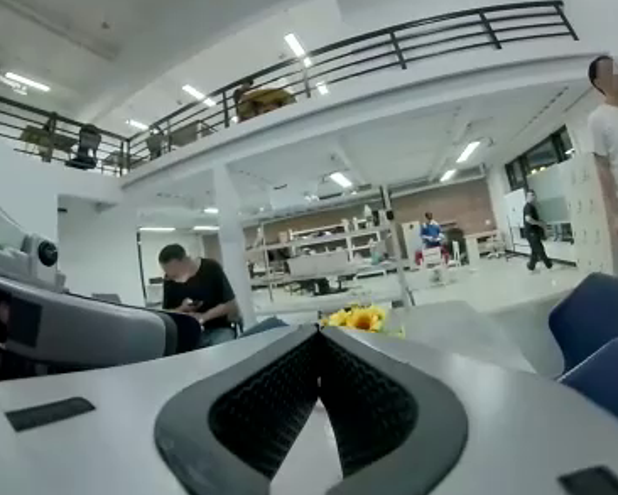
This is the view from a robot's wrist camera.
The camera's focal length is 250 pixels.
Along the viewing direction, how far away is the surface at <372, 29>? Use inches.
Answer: 106.8in.
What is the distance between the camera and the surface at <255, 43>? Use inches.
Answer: 167.9in.
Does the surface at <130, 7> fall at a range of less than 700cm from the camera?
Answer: Yes.
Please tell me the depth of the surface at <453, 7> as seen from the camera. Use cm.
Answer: 221.0cm.
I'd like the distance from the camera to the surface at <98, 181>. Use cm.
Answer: 363.3cm.
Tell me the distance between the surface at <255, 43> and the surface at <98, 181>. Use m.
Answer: 4.145m.
